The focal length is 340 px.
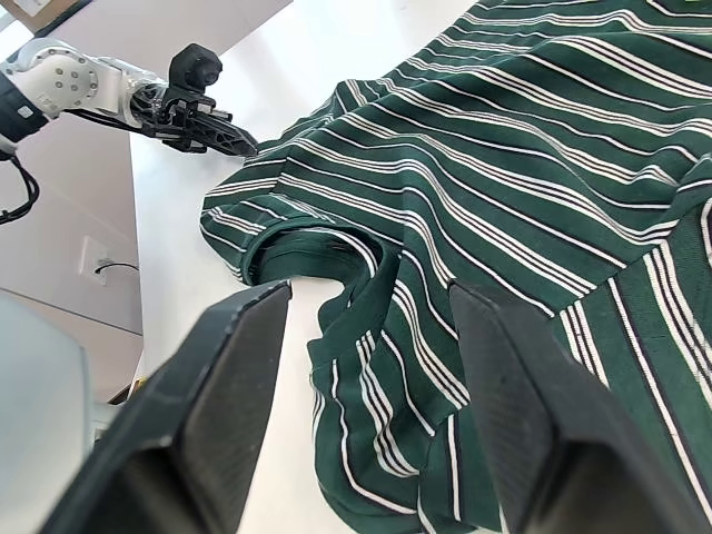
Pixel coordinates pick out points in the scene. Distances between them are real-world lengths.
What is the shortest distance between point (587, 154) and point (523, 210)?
0.170 feet

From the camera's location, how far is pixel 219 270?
296 mm

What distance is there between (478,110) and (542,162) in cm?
8.2

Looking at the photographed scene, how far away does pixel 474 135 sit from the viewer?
242 millimetres

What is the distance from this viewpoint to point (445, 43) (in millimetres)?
334

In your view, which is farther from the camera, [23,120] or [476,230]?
[23,120]

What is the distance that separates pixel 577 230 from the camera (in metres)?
0.168

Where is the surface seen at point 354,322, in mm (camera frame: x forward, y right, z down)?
(190, -4, 23)

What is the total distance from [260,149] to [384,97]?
0.523 feet

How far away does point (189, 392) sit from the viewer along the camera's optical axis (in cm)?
5.5

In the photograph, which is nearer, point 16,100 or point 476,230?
point 476,230

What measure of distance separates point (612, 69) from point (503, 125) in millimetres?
71

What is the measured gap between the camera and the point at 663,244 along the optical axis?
0.145 m

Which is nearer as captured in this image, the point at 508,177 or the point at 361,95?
the point at 508,177

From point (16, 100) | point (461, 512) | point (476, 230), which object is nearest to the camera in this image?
point (461, 512)

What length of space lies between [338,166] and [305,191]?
0.121 feet

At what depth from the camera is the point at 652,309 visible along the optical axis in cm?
13.6

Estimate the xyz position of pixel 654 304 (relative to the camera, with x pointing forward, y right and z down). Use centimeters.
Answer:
(13.7, 11.9, 1.0)

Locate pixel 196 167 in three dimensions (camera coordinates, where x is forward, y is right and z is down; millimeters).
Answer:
(435, -212, -146)

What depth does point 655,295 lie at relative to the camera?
0.453 ft

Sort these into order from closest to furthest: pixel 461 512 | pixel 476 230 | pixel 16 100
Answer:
1. pixel 461 512
2. pixel 476 230
3. pixel 16 100

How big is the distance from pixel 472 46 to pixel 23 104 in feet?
1.399

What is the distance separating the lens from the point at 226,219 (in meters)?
0.310
